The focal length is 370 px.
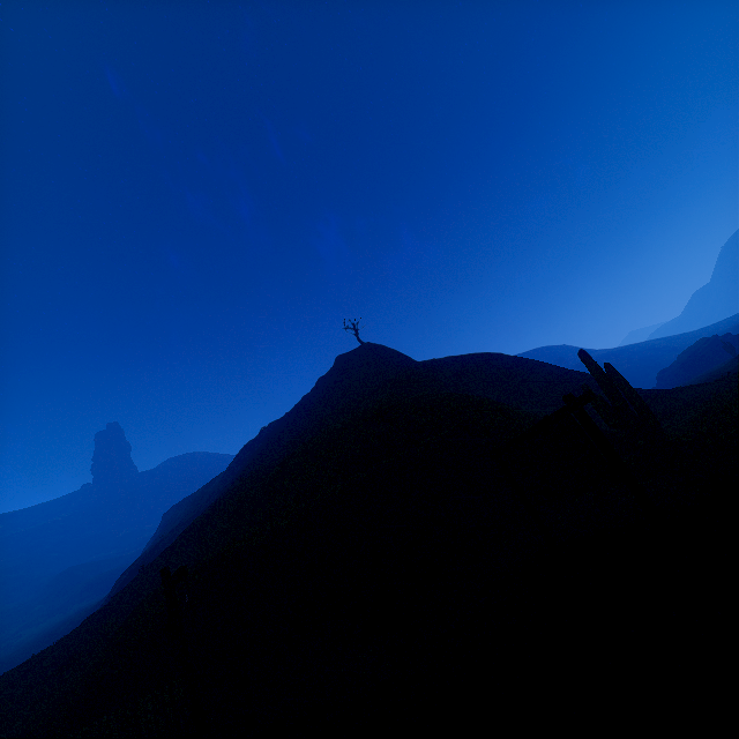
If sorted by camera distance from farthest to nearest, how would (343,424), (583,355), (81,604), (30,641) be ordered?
(81,604) > (30,641) > (343,424) > (583,355)

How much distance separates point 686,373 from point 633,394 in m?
72.9

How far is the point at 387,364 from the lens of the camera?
1528 inches

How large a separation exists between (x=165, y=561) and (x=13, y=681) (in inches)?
326

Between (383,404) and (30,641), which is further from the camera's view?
(30,641)

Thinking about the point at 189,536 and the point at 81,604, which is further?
the point at 81,604

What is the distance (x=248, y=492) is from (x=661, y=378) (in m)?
84.1

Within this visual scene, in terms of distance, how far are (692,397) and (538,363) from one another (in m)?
12.4

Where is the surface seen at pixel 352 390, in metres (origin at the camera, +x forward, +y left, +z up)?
(35.75, 1.62, -2.07)

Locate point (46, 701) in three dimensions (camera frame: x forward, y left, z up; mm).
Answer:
(14844, 12965, -13336)

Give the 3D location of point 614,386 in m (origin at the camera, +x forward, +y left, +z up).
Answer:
(13.48, -8.95, -0.61)

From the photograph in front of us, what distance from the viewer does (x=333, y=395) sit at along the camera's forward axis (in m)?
39.6

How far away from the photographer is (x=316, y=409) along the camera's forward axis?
37.9 meters

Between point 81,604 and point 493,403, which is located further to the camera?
point 81,604

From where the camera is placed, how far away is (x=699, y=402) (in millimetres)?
20125

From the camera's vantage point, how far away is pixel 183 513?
187 feet

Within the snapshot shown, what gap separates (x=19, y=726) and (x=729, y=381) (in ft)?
128

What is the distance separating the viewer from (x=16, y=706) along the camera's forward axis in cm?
1722

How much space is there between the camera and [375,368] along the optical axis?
3709cm

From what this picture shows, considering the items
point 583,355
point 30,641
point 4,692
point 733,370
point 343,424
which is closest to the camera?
point 583,355

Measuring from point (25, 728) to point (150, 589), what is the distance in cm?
910

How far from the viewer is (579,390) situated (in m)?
28.1

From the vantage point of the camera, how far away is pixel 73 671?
17.7m
